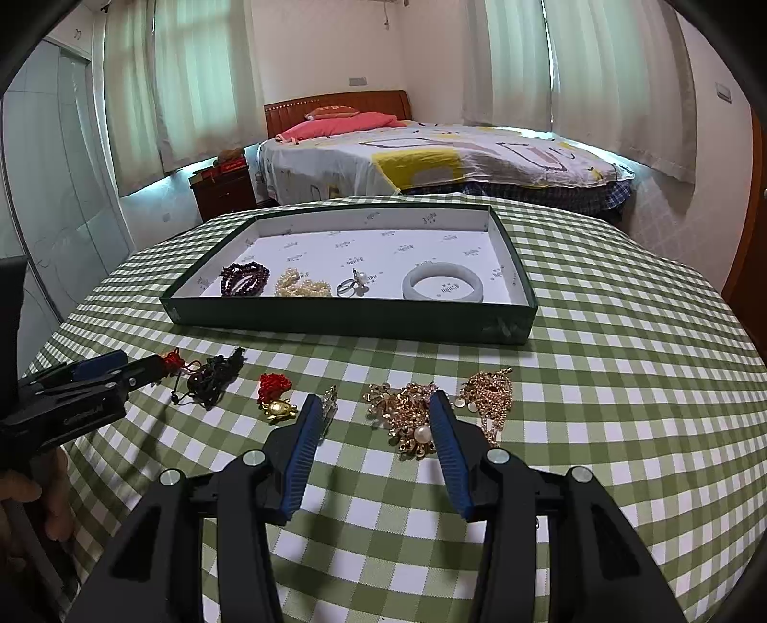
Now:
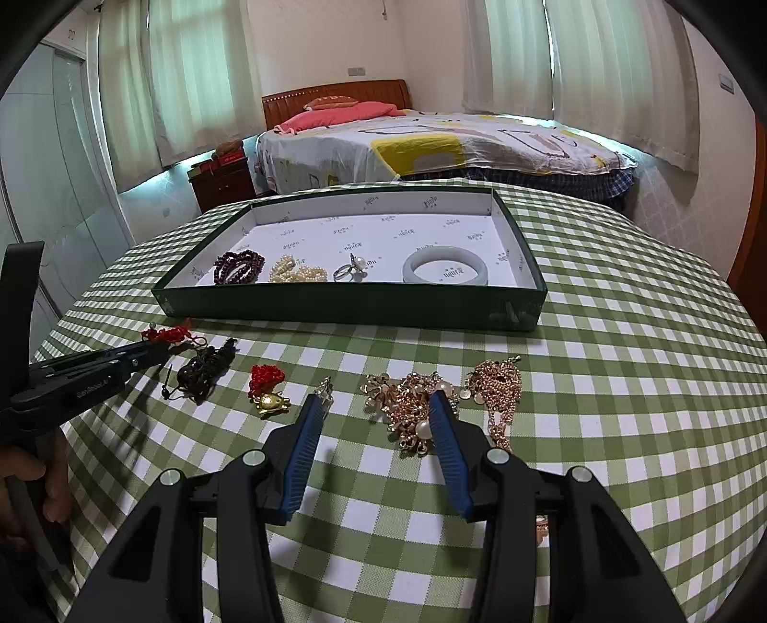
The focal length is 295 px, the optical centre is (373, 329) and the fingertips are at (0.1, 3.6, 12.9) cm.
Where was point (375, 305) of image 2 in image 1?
[376, 319]
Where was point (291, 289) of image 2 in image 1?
[297, 302]
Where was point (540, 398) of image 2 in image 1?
[530, 407]
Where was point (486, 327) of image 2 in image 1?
[480, 340]
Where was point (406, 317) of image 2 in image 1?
[405, 331]
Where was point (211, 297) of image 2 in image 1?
[219, 308]
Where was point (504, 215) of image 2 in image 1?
[499, 232]
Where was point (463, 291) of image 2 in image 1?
[458, 307]
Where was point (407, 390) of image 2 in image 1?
[407, 398]
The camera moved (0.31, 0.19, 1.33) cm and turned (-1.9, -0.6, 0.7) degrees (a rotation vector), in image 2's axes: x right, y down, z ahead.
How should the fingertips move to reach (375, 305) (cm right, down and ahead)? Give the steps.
Same point in image 1: (376, 319)
Lens distortion: small
Corrected for the turn = (376, 319) rotated by (1.9, 0.6, -0.7) degrees = (379, 309)
Shift in x = 379 - 375 = 4 px, too small to triangulate
Depth by eye ≈ 18.4 cm
Right of the camera = (x - centre x) × depth / focal length = (375 - 373) × 18.4 / 295 = 0.1 cm
Down from the camera = (y - centre y) × depth / focal length = (305 - 329) × 18.4 / 295 = -1.5 cm
Offset = (right, down, depth) - fingertips = (0.1, -1.5, 18.4) - (0.1, 3.6, 12.9) = (0.0, -5.1, 5.5) cm
Is that point where the fingertips would close? no
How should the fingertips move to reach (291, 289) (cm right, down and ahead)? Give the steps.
Same point in image 1: (297, 302)
Lens distortion: small
Corrected for the turn = (297, 302) rotated by (1.9, 0.6, -0.7) degrees = (300, 293)
Shift in x = 300 - 291 = 9 px, too small to triangulate
Depth by eye ≈ 18.6 cm
Right of the camera ≈ -5.4 cm
Down from the camera ≈ -2.6 cm
Offset = (right, down, depth) - fingertips = (-5.4, -2.6, 18.6) - (0.1, 3.6, 12.9) = (-5.5, -6.2, 5.7) cm
Is that point where the fingertips would close? no
